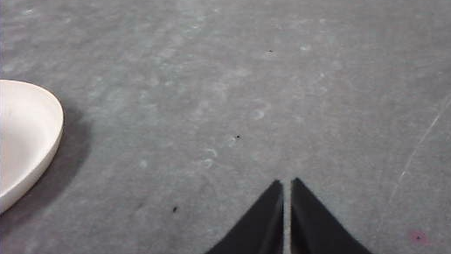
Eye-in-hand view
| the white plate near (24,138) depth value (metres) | 0.351 |
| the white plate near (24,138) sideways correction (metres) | 0.232 to the left |
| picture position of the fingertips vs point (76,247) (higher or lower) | higher |
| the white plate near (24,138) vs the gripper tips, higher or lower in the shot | higher |
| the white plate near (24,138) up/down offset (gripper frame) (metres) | 0.089 down |
